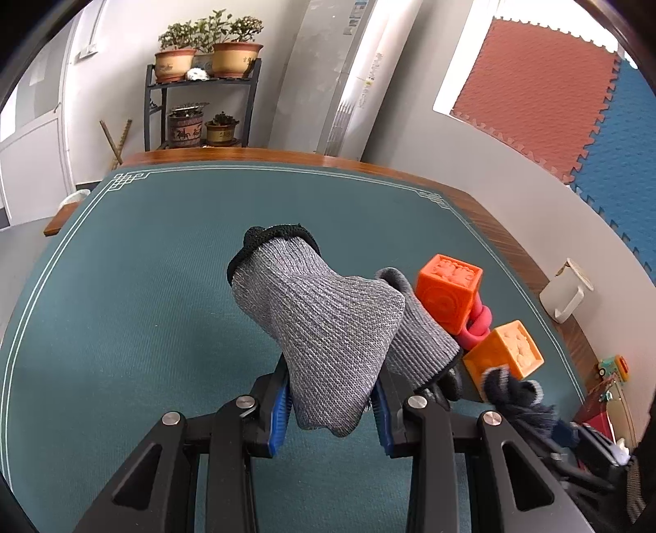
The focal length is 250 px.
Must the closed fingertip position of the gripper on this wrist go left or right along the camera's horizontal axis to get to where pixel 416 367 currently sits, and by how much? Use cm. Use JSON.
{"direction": "right", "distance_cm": 5.9}

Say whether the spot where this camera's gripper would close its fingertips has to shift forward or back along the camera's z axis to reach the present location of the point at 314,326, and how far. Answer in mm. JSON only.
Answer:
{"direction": "back", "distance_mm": 38}

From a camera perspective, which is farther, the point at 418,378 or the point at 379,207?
the point at 379,207

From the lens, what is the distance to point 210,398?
14.5 centimetres

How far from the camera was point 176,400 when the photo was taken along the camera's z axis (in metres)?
0.135

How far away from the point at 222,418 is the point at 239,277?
0.070 metres

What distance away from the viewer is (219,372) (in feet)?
0.524

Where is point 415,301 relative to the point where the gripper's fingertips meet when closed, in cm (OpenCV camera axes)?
(6.3, -2.4, 5.0)

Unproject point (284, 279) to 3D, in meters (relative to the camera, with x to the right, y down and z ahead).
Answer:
(-0.020, -0.004, 0.104)

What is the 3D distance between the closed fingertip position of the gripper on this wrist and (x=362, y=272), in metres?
0.156

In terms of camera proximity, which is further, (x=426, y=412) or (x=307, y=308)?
(x=307, y=308)

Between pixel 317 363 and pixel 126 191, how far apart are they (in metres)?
0.420

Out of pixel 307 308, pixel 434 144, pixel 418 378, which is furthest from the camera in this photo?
pixel 434 144

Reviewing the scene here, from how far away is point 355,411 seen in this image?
8.6 cm

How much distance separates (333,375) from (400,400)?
0.025m

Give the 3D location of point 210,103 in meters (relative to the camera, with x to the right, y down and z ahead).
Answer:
(-0.706, -1.075, 1.055)

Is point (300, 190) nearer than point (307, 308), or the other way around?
point (307, 308)

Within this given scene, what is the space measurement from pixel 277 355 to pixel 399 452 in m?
0.134

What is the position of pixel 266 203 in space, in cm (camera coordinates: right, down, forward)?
(-8.9, -11.6, 32.6)

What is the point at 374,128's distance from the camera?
4.222 feet

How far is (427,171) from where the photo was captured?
36.16 inches

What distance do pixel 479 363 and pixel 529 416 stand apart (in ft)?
0.316

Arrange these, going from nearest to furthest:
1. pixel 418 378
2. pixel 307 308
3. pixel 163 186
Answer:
pixel 307 308, pixel 418 378, pixel 163 186

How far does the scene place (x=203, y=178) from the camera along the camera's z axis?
34.5cm

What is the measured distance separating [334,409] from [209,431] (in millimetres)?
45

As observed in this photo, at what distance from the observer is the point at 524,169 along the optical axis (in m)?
0.505

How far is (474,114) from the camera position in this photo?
64.5cm
